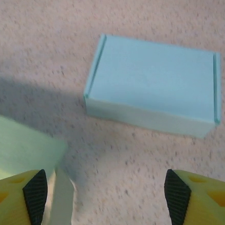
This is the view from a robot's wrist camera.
The gap from the gripper tips to the blue box @ 153,85 is around 6 inches.
